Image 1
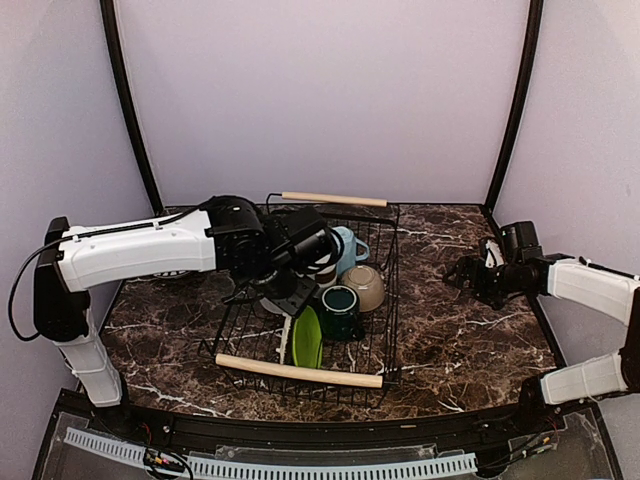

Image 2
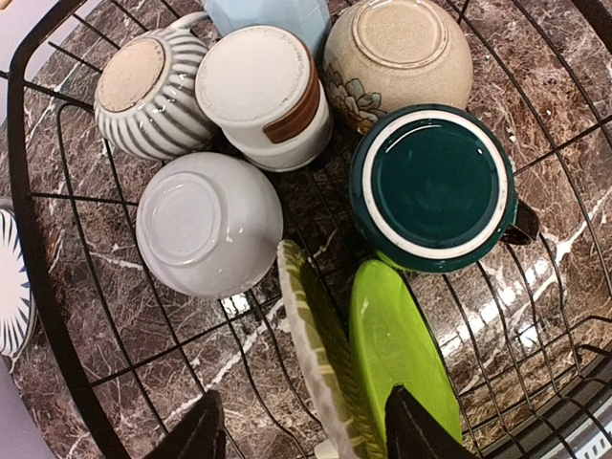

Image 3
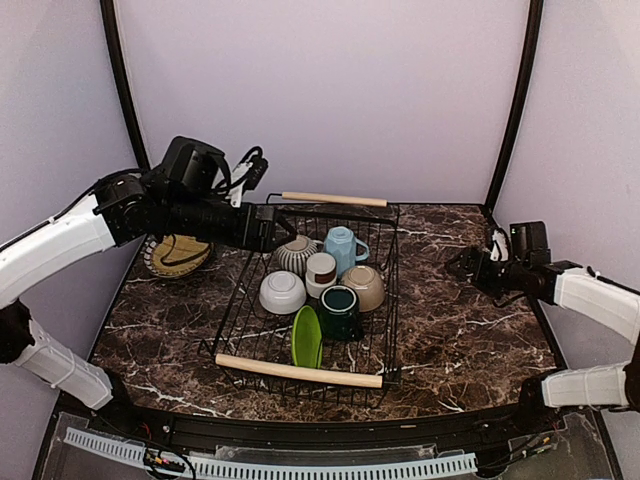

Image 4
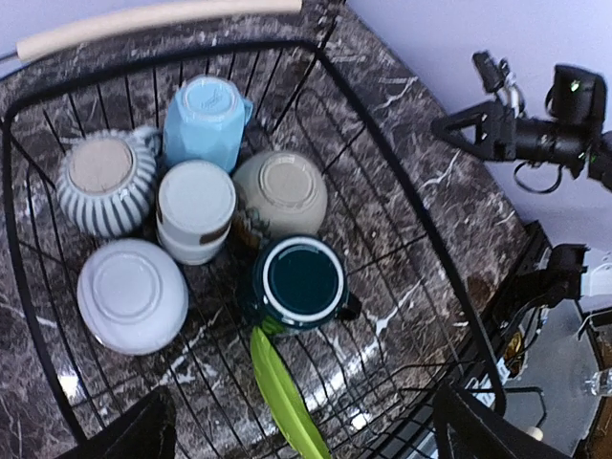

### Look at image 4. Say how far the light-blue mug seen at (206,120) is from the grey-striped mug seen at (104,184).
Estimated: 0.100m.

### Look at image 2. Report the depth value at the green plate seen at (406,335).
0.171m or so.

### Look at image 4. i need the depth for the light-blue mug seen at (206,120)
Its depth is about 0.252m.

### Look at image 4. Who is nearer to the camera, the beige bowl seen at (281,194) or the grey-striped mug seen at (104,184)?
the grey-striped mug

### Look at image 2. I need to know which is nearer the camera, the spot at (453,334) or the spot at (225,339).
The spot at (453,334) is nearer the lens.

